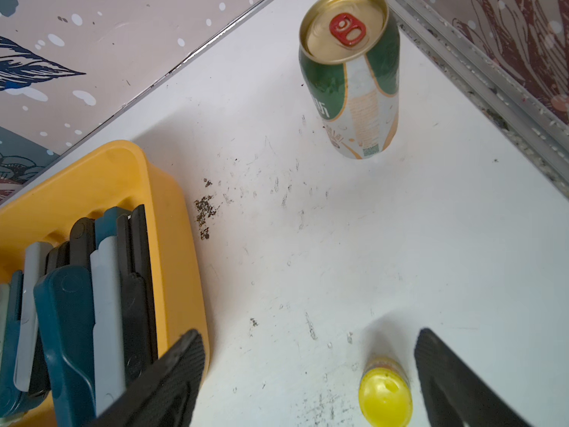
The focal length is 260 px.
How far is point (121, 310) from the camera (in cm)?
21.1
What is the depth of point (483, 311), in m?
0.187
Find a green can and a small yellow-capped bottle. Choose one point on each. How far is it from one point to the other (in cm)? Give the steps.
Green can: at (353, 74), depth ≈ 14.9 cm
Small yellow-capped bottle: at (384, 395), depth ≈ 16.1 cm
Offset across the image ≈ 18.5 cm
Depth offset = 16.1 - 14.9 = 1.2 cm
Total distance = √(offset across the image² + depth offset²) = √(18.5² + 1.2²) = 18.5 cm
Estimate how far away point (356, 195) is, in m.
0.240
